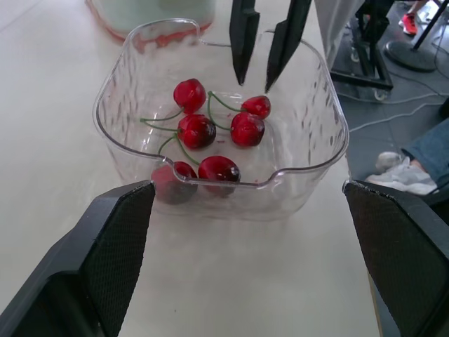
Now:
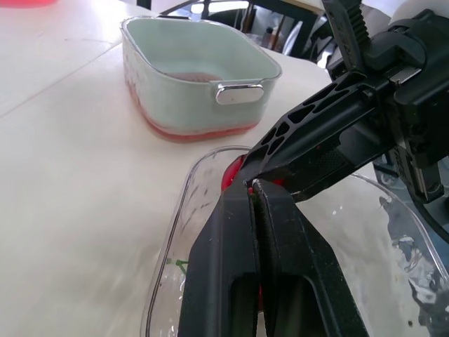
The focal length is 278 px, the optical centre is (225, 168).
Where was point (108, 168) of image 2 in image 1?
[81, 70]
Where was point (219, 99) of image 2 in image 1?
out of view
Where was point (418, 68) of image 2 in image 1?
out of view
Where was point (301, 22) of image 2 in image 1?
out of view
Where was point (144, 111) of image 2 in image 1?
[104, 21]
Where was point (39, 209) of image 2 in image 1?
[30, 102]
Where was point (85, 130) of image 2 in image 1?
[56, 46]
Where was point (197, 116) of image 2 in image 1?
[148, 16]
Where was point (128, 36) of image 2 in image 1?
out of view
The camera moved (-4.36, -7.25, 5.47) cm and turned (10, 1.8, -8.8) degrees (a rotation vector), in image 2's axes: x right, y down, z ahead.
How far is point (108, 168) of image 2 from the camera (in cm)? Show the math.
Same point in image 1: (81, 70)
Lens distortion: small
With the camera's turn undone = (81, 70) rotated by (-10, -1.8, 8.8) degrees = (90, 100)
Shift in y = 100 − 168 = -68 px
Pixels from centre = 100 − 168 = -68 px
Depth = (focal length × move down − pixels from centre × move ahead) / shift = (278 × (-7.25) − (-68) × 5.47) / (-68) = (-2015.5 − (-371.96)) / (-68) = -1643.54 / (-68) = 24.2 cm
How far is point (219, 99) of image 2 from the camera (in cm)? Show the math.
Same point in image 1: out of view, so can't triangulate
Depth by eye ≈ 24.8 cm
